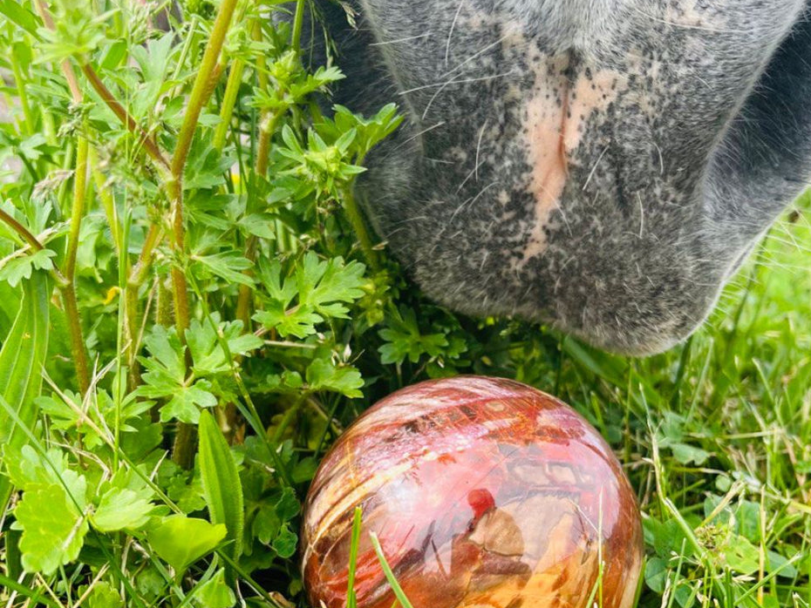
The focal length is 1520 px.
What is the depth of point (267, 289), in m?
0.547
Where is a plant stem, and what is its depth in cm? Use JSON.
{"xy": [192, 125], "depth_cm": 48.2}
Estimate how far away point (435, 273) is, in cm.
53.6
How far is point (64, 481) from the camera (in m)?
0.484
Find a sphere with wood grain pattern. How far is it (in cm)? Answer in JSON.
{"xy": [473, 525], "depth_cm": 48.6}
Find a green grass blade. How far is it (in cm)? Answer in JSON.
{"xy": [221, 482], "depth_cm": 51.2}
